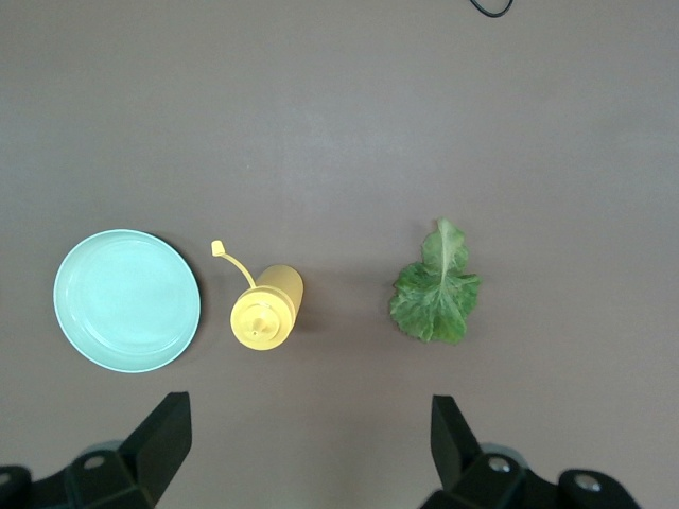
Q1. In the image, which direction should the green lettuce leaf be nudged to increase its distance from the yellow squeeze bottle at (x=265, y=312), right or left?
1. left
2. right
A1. 2. right

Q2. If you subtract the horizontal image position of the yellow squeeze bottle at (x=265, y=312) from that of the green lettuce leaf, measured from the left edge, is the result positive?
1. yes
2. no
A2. 1. yes

